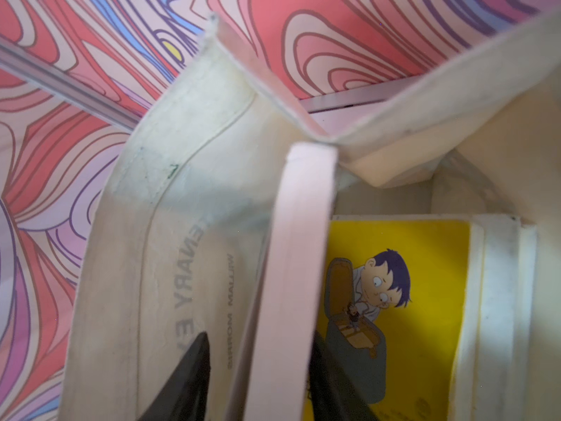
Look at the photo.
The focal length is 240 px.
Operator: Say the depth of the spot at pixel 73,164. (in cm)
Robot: The range from the camera to the spot at pixel 73,164 is 44.2 centimeters.
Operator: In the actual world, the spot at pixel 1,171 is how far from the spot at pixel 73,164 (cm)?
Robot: The direct distance between the spot at pixel 1,171 and the spot at pixel 73,164 works out to 10.1 centimeters.
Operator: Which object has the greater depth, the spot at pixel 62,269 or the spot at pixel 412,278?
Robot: Of the spot at pixel 62,269 and the spot at pixel 412,278, the one with the larger depth is the spot at pixel 62,269.
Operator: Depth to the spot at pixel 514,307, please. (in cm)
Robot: The spot at pixel 514,307 appears at a camera distance of 13.9 centimeters.
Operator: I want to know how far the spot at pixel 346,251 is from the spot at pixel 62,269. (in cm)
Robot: Between the spot at pixel 346,251 and the spot at pixel 62,269, the distance is 55.2 centimeters.
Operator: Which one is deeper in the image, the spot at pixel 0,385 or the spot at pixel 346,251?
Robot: In this photo, of the spot at pixel 346,251 and the spot at pixel 0,385, the more distant one is the spot at pixel 0,385.
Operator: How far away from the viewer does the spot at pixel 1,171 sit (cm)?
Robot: The distance between the lens and the spot at pixel 1,171 is 35.9 centimeters.
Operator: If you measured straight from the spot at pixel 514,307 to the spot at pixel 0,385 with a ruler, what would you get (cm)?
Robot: The actual distance between the spot at pixel 514,307 and the spot at pixel 0,385 is close to 70.6 centimeters.
